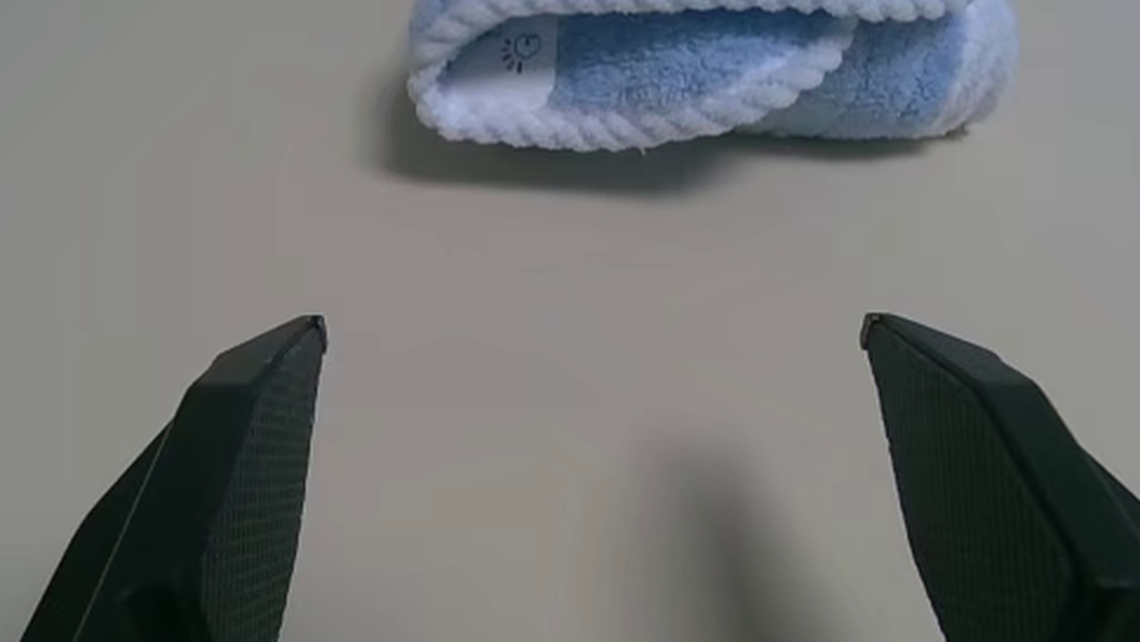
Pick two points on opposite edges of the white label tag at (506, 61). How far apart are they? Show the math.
Real span ≈ 2.0 cm
Edge pixels: (456, 57), (554, 65)
Span in pixels = sqrt((554 - 456)^2 + (65 - 57)^2) = 98 px
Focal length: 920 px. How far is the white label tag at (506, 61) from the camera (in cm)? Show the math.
Distance from the camera = focal length * real span / span in pixels = 920 * 2.0 / 98 = 18.8 cm
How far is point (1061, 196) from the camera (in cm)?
20.3
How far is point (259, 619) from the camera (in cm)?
9.4
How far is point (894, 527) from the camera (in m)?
0.156
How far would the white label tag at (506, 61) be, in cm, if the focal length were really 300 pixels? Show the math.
Distance from the camera = focal length * real span / span in pixels = 300 * 2.0 / 98 = 6.1 cm
